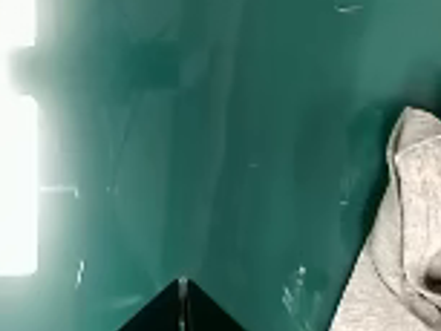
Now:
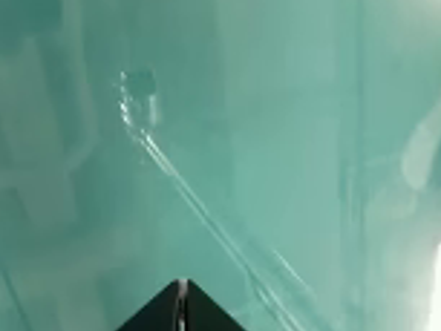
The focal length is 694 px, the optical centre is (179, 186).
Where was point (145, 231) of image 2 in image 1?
out of view
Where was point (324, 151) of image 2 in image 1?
out of view
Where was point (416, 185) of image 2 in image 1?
out of view
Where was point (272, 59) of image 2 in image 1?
out of view
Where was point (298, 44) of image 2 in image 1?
out of view
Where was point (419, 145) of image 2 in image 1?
out of view
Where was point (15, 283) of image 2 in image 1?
out of view
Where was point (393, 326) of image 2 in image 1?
out of view
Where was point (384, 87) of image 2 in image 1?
out of view
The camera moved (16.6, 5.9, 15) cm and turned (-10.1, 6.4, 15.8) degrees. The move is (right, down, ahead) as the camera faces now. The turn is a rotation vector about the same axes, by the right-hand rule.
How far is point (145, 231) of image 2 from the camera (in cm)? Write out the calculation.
In image 1: out of view, so can't triangulate
Depth ≈ 31.8 cm
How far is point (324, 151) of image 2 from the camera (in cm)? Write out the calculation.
In image 1: out of view, so can't triangulate
Depth ≈ 33.2 cm
